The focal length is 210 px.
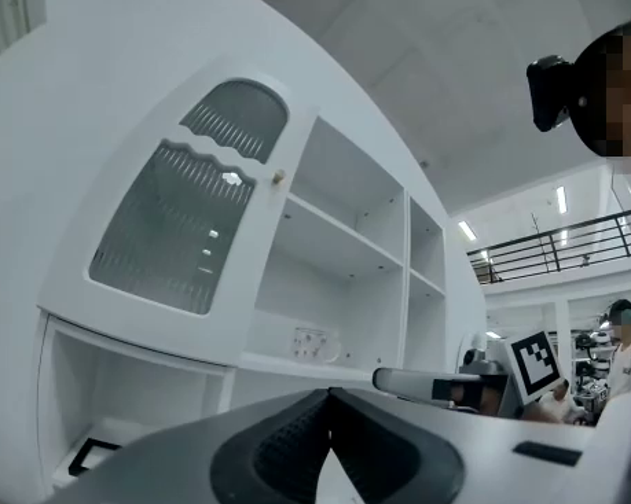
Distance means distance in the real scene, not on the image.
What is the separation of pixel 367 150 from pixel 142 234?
2.086 ft

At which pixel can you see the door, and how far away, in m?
[169, 232], 0.273 m

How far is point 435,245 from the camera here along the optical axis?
0.825m

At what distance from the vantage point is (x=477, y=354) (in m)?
0.182

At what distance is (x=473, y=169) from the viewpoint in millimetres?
3606

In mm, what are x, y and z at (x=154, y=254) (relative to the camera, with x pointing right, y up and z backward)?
(-226, 2, -254)

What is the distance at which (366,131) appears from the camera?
1.205m

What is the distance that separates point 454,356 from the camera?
111.2 centimetres

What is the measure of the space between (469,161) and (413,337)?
177.53 inches

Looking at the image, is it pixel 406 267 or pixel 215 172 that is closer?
pixel 215 172

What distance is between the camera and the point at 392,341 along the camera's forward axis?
1.652 ft

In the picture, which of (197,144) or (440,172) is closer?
(197,144)

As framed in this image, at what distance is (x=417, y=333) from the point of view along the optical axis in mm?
719

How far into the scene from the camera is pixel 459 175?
3817 mm

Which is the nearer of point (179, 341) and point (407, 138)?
point (179, 341)

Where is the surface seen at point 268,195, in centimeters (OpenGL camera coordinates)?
(-8.4, 10.2, -37.0)

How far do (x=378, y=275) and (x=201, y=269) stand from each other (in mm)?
516

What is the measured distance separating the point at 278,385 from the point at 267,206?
19.11 inches
